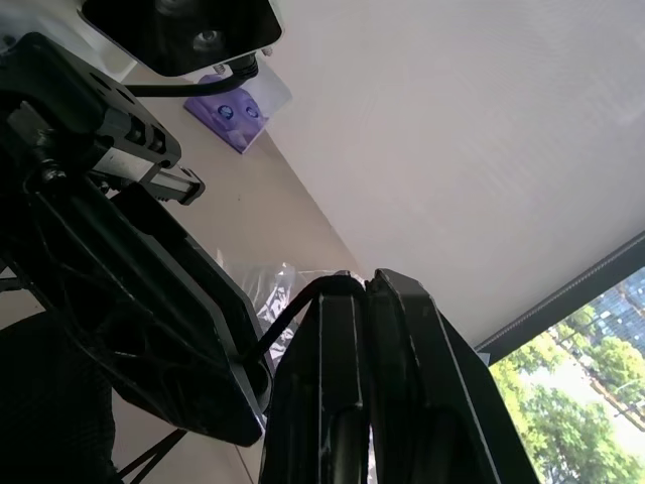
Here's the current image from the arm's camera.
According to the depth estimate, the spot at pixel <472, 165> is 764mm from the camera.
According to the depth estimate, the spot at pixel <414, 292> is 79mm from the camera.
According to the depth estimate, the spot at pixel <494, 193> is 781mm from the camera.
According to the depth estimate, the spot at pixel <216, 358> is 80mm from the camera.
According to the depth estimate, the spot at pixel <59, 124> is 87mm from the camera.
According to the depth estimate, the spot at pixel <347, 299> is 79mm from the camera.
